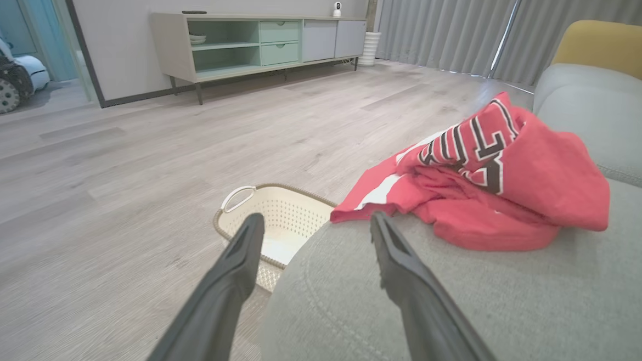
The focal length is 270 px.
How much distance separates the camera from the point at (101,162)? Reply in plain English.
The z-distance from the camera to the point at (101,162) is 1.073 m.
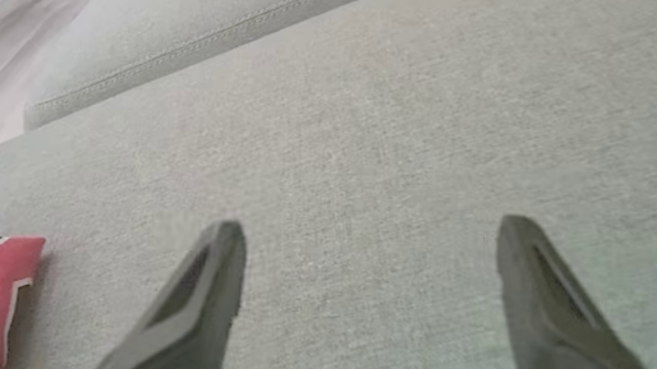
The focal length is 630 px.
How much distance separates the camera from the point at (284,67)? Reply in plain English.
The z-distance from the camera to the point at (284,67) is 0.345 m.
